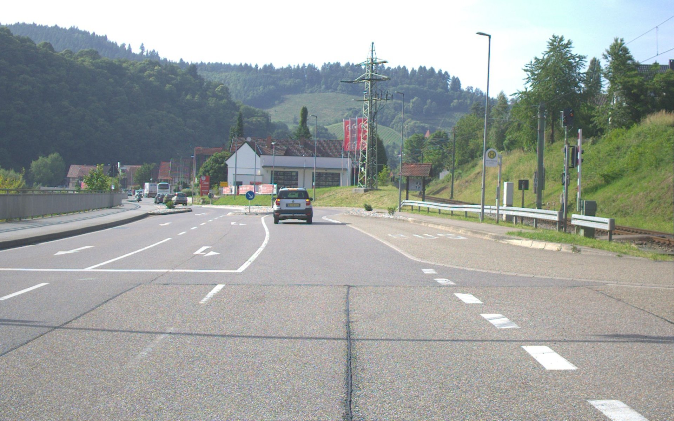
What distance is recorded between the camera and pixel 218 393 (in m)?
8.93

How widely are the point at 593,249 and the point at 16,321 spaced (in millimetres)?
18546

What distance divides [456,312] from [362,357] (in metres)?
4.32

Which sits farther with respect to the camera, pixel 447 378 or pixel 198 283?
pixel 198 283

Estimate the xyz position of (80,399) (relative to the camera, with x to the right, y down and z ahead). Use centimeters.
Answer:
(-183, 138, 865)

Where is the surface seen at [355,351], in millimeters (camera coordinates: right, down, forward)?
(194, 1372, 11455)

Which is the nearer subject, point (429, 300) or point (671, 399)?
point (671, 399)

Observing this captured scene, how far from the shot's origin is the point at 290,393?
9.06 meters

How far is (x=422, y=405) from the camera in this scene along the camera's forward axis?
8622mm

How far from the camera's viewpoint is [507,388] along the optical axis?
9.42 m

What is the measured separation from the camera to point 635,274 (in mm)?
21661

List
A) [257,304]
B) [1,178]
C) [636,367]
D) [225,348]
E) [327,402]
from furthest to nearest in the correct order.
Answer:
[1,178], [257,304], [225,348], [636,367], [327,402]

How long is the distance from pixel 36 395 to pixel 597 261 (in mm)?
18384

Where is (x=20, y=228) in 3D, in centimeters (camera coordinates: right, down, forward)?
(-981, 68, 3756)

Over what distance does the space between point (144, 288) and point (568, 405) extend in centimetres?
1046

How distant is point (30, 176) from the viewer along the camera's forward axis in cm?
4711

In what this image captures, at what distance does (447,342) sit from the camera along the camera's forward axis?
12248mm

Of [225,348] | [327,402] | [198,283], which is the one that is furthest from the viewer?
[198,283]

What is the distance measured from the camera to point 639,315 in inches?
580

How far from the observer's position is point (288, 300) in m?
16.4

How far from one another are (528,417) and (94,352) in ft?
15.0

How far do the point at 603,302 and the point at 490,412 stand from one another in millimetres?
8675

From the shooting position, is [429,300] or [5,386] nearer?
[5,386]
